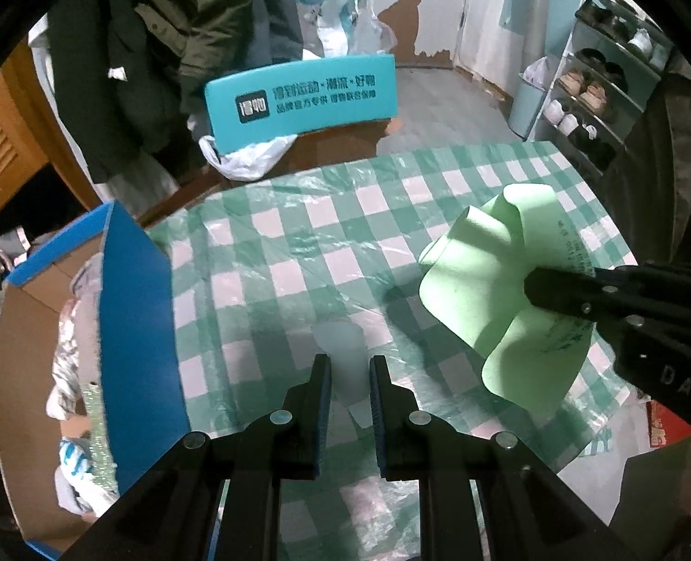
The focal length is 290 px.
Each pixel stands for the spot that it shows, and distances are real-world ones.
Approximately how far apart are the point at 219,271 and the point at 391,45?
0.59 m

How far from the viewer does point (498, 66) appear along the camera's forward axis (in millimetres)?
1108

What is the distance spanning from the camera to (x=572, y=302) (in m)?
0.09

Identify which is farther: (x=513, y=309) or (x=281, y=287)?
(x=281, y=287)

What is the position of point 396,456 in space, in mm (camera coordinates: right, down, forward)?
(14, 48, 66)

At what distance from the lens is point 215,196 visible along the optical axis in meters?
0.29

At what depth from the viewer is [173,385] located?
0.643 feet

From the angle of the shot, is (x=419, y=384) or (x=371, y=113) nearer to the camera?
(x=419, y=384)

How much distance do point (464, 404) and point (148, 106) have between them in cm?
64.3

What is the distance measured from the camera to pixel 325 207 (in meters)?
0.30

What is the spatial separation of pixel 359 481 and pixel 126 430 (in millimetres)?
171

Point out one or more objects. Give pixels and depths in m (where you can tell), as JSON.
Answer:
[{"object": "open blue-sided cardboard box", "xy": [134, 302], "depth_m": 0.175}, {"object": "tablecloth", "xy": [303, 236], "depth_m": 0.289}, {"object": "shoe rack", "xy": [600, 96]}]

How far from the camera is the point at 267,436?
6.9 centimetres

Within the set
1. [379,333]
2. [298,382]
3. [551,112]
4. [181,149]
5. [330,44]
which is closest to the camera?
[298,382]

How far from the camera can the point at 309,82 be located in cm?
39.4

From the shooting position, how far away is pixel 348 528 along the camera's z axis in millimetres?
158

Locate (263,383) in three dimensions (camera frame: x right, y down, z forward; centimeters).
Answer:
(-6.7, 8.3, 21.3)

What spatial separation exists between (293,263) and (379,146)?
0.81 m
